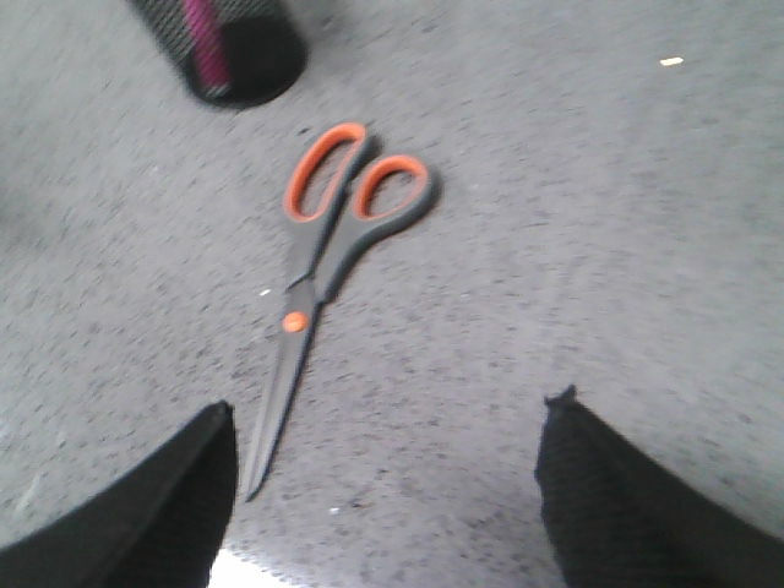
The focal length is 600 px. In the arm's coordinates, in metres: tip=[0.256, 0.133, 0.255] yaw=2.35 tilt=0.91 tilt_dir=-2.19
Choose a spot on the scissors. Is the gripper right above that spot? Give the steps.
Scissors: pixel (331, 238)
Going straight down, the gripper lands at: (477, 537)
Gap right in the image ≈ -0.057 m
Gap up in the image ≈ 0.140 m
Image right, in the arm's axes = (cos(yaw), sin(yaw)) = (cos(2.35), sin(2.35)) = (-0.703, 0.711)
Image up, in the arm's axes = (-sin(yaw), cos(yaw)) = (-0.711, -0.703)
Move = gap right × image right + gap up × image up = -0.057 × (-0.703, 0.711) + 0.140 × (-0.711, -0.703) = (-0.059, -0.139) m
New position = tip + move = (0.256, 0.133) + (-0.059, -0.139) = (0.197, -0.006) m
Length of the move = √((-0.059)² + (-0.139)²) = 0.151 m
Lined up (within 0.02 m)? 0.151 ≥ 0.02, so no
